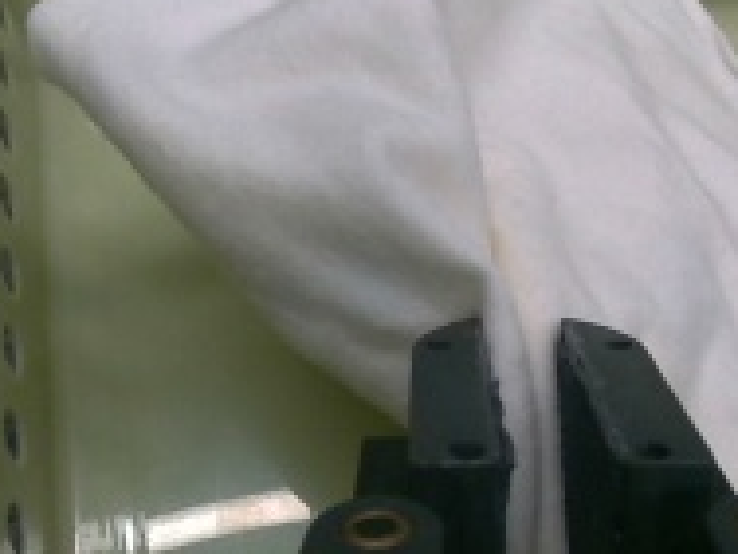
In camera coordinates, point (484,182) has a depth of 121 mm.
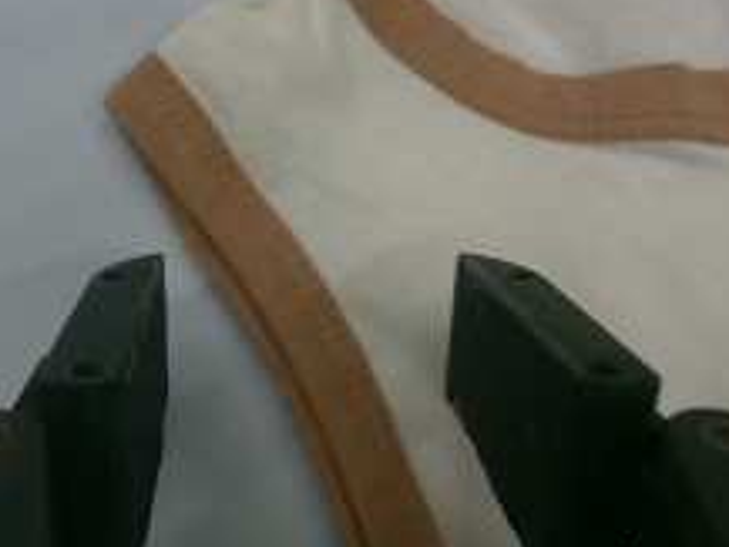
In camera coordinates, point (693,233) has a depth of 131 mm.
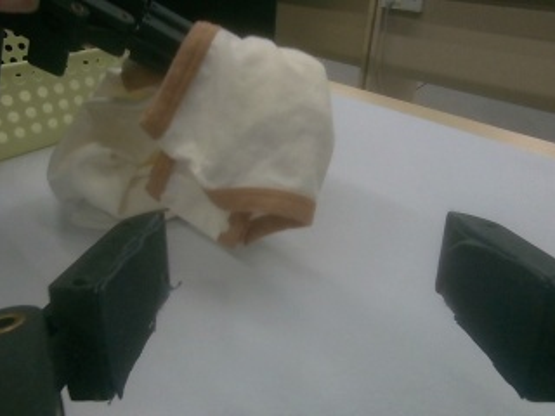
In camera coordinates, point (87,125) has a depth of 247 mm.
